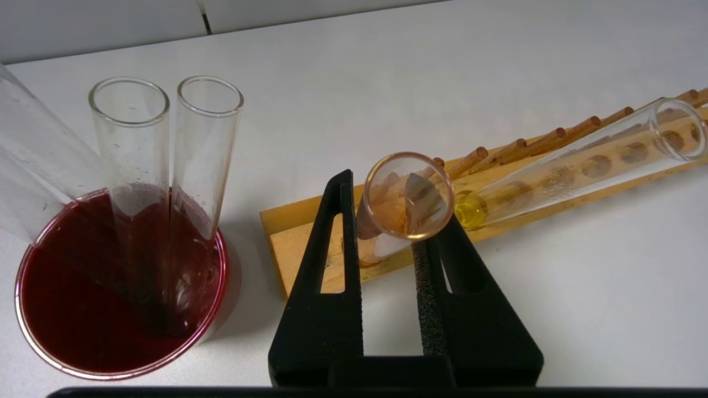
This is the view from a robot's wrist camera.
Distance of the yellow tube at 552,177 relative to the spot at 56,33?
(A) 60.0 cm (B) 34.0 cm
B
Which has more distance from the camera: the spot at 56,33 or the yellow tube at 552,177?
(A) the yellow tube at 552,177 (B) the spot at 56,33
B
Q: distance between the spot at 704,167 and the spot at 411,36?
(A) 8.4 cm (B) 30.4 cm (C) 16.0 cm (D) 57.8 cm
B
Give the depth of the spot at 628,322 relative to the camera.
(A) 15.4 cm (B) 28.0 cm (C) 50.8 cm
B
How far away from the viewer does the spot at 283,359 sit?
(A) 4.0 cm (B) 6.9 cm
B
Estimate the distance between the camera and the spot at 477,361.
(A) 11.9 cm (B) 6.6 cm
B
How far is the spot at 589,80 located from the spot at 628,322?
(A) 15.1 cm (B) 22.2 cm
B
